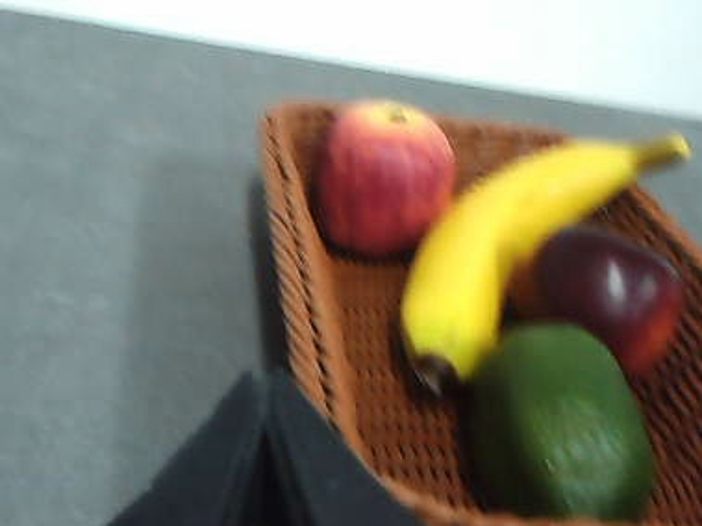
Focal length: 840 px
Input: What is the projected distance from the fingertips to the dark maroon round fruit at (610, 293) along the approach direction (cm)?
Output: 19.5 cm
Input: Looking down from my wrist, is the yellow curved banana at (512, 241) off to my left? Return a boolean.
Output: false
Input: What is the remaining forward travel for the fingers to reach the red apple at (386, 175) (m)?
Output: 0.270 m
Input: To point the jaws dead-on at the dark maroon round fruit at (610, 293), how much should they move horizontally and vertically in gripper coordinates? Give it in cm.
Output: right 13.6 cm, down 8.3 cm
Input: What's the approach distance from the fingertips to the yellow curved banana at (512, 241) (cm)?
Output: 25.2 cm
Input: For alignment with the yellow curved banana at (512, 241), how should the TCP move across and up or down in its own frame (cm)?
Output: right 11.3 cm, down 8.7 cm
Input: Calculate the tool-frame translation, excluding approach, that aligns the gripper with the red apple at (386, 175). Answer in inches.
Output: right 2.2 in, down 2.4 in
